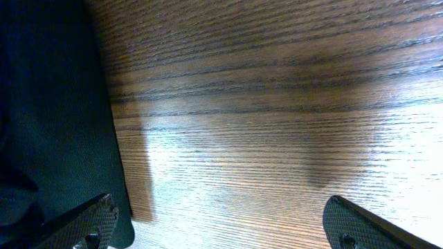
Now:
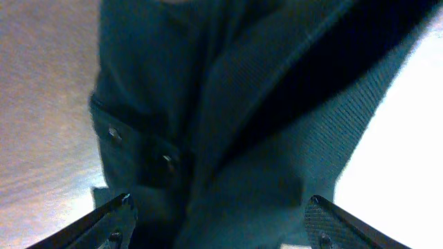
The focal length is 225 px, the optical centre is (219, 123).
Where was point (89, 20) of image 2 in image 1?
out of view
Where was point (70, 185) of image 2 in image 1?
out of view
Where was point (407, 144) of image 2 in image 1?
[199, 161]
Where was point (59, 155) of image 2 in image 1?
out of view
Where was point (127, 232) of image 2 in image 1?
on the gripper
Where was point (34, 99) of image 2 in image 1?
out of view
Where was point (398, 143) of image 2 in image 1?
[190, 158]
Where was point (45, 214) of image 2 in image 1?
out of view
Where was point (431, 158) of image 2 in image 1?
[229, 185]
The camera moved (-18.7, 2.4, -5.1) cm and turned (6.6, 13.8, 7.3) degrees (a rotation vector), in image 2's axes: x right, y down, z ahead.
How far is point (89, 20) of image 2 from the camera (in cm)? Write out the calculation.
Same point in image 1: out of view, so can't triangulate
Depth by eye ≈ 18.2 cm
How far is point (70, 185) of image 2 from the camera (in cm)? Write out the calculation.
Same point in image 1: out of view, so can't triangulate
Depth by eye ≈ 24.0 cm
